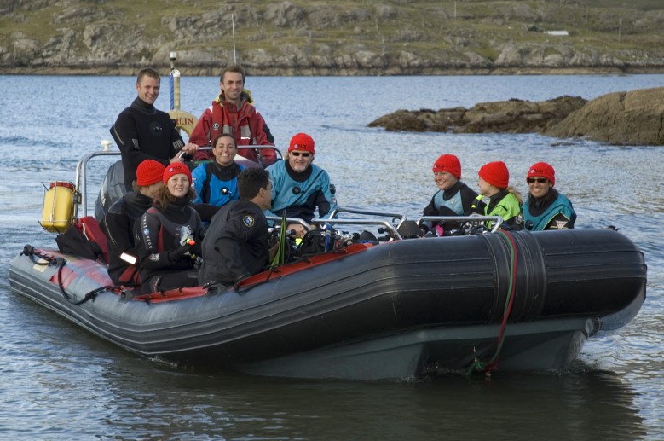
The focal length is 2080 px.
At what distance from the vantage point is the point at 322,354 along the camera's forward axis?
1478 centimetres

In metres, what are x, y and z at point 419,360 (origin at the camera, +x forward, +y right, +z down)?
(14.43, 0.61, 0.97)

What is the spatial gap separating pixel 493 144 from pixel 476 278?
159 ft

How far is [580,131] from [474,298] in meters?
50.2

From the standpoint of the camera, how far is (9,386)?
14876mm

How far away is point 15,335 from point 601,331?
5.55 meters

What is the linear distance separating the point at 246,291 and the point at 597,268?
2.48 m

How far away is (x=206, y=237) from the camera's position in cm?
1522

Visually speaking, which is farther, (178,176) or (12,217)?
(12,217)

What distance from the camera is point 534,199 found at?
16188 millimetres

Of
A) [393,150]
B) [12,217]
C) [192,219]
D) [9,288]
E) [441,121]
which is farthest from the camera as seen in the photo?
[441,121]

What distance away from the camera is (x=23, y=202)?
35.7 m

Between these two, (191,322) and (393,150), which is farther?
(393,150)

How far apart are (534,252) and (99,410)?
121 inches

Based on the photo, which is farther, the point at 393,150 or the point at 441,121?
the point at 441,121

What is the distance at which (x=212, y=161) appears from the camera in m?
17.8

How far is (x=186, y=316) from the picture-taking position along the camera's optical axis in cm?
1517

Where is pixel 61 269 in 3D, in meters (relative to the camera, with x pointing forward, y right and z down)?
(19.16, -2.49, 0.45)

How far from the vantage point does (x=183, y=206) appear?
15805mm

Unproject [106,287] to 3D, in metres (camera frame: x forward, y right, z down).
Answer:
(17.22, -1.86, 0.55)

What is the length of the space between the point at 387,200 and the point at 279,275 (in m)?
21.4

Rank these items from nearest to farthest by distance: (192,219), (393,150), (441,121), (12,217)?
1. (192,219)
2. (12,217)
3. (393,150)
4. (441,121)

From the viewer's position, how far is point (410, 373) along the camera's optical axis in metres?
14.7
